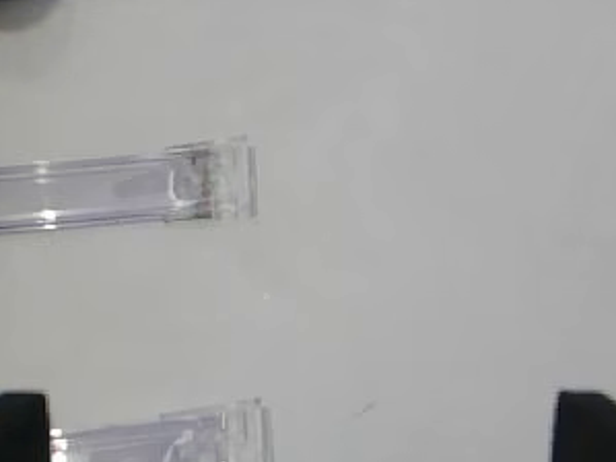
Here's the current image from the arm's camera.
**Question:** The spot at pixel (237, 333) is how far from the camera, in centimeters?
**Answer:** 37.4 cm

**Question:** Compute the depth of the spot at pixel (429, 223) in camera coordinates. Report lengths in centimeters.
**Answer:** 40.1 cm

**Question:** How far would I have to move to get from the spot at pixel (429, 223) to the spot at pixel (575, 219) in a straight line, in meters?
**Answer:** 0.057 m

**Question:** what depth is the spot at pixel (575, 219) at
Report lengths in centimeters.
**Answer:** 39.9 cm

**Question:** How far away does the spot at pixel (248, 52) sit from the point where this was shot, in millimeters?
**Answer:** 467 mm

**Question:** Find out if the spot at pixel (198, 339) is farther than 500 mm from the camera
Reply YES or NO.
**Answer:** NO

